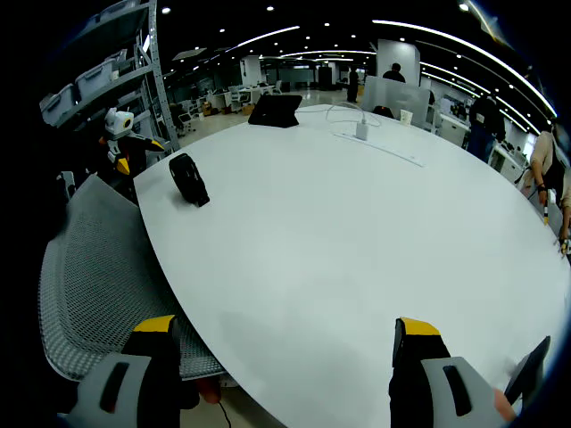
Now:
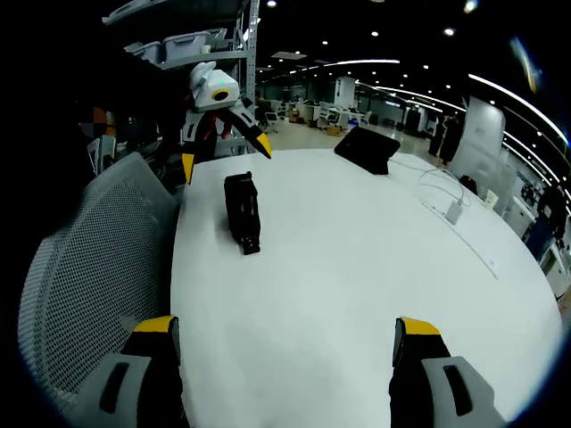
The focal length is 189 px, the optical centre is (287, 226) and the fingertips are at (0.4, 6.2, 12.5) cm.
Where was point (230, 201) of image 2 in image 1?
[176, 174]
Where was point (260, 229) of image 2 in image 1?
[204, 186]
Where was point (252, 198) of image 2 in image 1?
[193, 165]
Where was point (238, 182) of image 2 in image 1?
[178, 160]
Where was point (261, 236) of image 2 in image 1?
[207, 189]
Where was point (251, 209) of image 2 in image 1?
[194, 174]
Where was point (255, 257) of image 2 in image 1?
[208, 206]
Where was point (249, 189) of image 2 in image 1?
[188, 160]
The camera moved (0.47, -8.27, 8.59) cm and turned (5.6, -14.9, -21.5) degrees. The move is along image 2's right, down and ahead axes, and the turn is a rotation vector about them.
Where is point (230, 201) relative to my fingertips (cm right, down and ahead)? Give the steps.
In image 1: (176, 174)
Lens distortion: too large to triangulate
Estimated depth ≈ 27.6 cm
Right of the camera ≈ -8.5 cm
Down from the camera ≈ -3.8 cm
From the fingertips = (right, down, depth) - fingertips = (-8.5, -3.8, 27.6) - (0.4, 6.2, 12.5) = (-8.9, -10.0, 15.1) cm
If I closed now, would that point be between the fingertips? no
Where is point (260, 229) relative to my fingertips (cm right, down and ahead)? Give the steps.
In image 1: (204, 186)
Lens distortion: too large to triangulate
Estimated depth ≈ 28.7 cm
Right of the camera = (x - centre x) * depth / focal length = (260 - 287) * 28.7 / 189 = -4.1 cm
Down from the camera = (y - centre y) * depth / focal length = (229 - 226) * 28.7 / 189 = 0.5 cm
From the fingertips = (right, down, depth) - fingertips = (-4.1, 0.5, 28.7) - (0.4, 6.2, 12.5) = (-4.5, -5.7, 16.2) cm
If I closed now, would that point be between the fingertips? no
